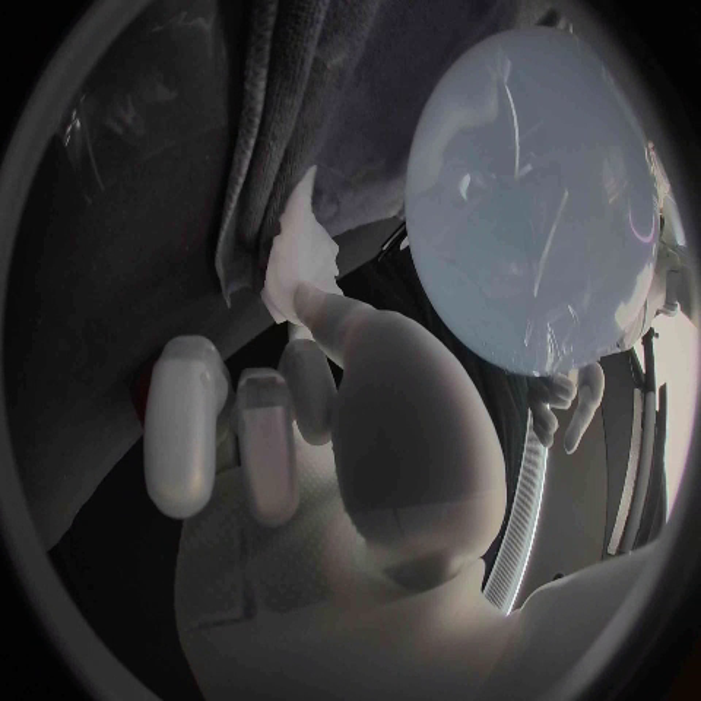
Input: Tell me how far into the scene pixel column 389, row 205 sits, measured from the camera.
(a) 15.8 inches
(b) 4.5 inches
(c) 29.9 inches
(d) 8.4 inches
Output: (d) 8.4 inches
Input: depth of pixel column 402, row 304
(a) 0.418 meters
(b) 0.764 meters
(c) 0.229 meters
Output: (b) 0.764 meters
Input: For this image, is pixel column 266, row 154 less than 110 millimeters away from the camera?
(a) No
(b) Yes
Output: (b) Yes
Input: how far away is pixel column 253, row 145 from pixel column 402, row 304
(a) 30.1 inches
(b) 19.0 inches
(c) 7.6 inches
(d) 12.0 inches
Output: (a) 30.1 inches
